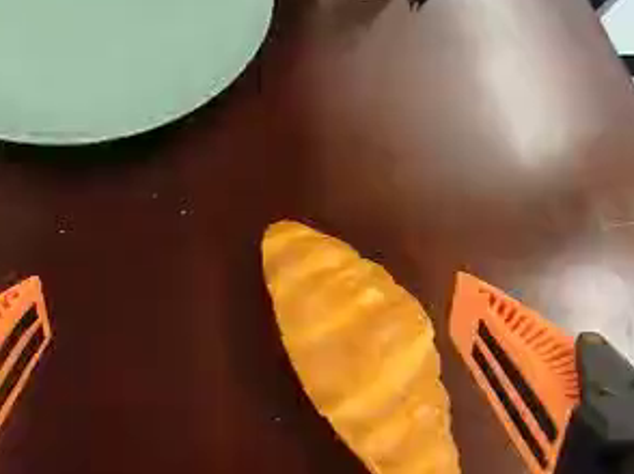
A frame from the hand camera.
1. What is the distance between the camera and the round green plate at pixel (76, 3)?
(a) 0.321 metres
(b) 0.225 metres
a
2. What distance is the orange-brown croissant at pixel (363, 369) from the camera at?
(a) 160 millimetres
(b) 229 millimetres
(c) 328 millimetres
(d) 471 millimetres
b
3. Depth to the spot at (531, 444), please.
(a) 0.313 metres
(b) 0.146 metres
b
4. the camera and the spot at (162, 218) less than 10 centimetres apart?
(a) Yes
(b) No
b
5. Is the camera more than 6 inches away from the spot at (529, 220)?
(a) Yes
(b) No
a
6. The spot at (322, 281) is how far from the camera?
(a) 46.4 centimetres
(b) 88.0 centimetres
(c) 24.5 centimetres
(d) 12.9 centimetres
c
